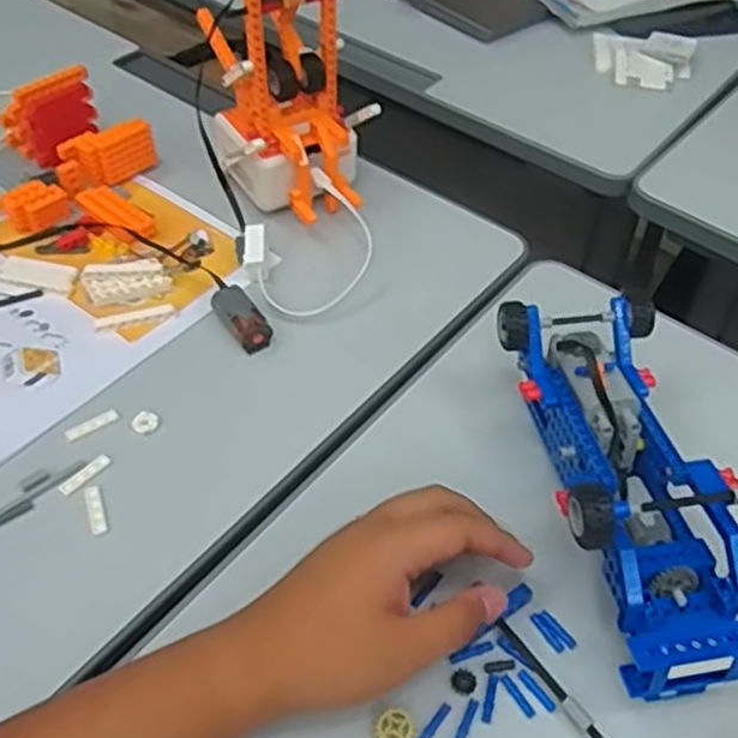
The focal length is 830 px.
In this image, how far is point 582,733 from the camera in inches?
15.99

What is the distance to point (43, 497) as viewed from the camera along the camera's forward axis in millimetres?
498

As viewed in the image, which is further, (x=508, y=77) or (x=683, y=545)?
(x=508, y=77)

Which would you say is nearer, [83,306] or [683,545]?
[683,545]

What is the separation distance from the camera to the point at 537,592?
18.14 inches

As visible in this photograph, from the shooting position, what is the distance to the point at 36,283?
2.018 ft

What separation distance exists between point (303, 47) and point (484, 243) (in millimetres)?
201

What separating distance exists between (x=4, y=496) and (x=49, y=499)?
2.6 cm

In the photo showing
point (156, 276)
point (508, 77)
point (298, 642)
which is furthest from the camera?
point (508, 77)

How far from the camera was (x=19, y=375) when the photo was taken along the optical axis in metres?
0.560

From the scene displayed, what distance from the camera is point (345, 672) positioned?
1.239ft

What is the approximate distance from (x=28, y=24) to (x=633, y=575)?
0.784 meters

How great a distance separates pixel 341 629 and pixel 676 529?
0.595 ft

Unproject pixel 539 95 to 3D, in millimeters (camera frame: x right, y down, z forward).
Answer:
(176, -283, 840)

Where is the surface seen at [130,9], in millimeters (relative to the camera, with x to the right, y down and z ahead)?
(-700, -1059, 2443)

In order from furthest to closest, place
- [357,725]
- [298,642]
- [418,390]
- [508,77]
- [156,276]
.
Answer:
[508,77] > [156,276] > [418,390] > [357,725] > [298,642]

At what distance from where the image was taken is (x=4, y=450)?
51.9 cm

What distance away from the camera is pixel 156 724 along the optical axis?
0.362 meters

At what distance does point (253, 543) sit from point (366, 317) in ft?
0.624

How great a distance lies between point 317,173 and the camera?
63.9 centimetres

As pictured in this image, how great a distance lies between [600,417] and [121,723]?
27.7 centimetres

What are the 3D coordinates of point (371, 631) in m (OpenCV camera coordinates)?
(0.002, 0.118, 0.381)
